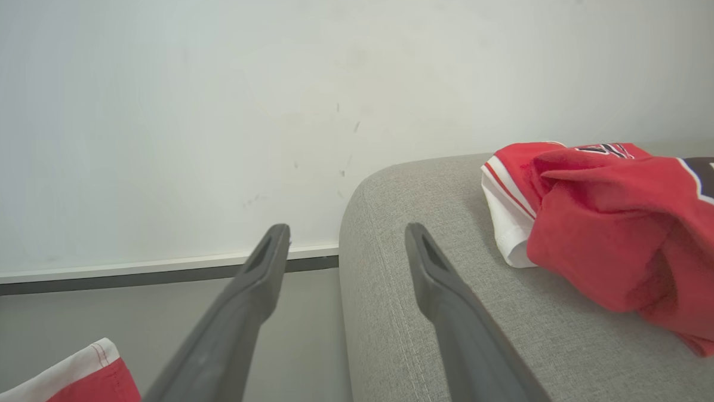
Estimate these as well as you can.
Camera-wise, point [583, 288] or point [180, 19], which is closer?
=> Point [583, 288], I think.
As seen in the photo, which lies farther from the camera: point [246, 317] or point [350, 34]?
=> I'd go with point [350, 34].
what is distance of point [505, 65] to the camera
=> That's 20.0 in.
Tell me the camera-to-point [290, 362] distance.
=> It's roughly 19.9 in from the lens.
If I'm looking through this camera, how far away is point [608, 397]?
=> Depth: 5.5 in.
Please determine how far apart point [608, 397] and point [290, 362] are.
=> Roughly 19.3 in.
